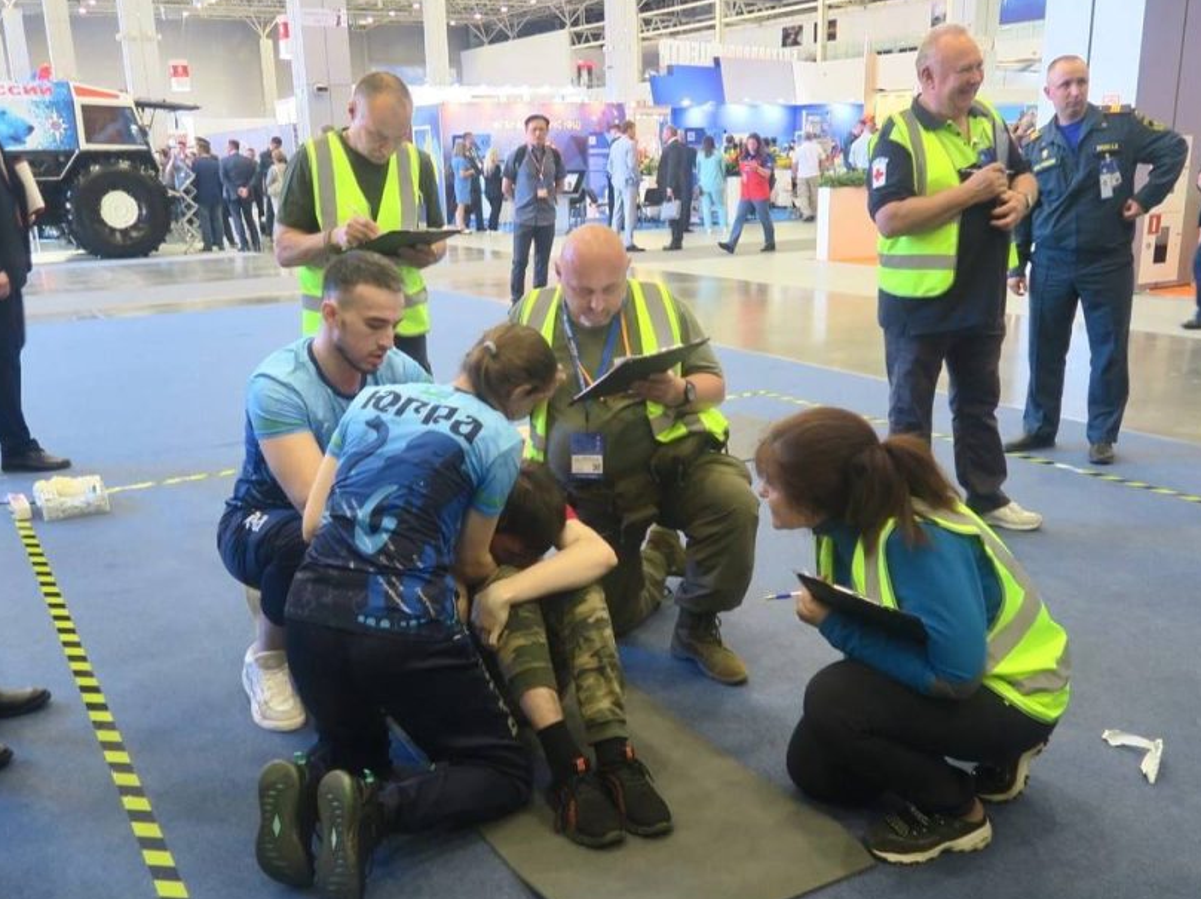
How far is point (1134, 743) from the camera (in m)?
2.525
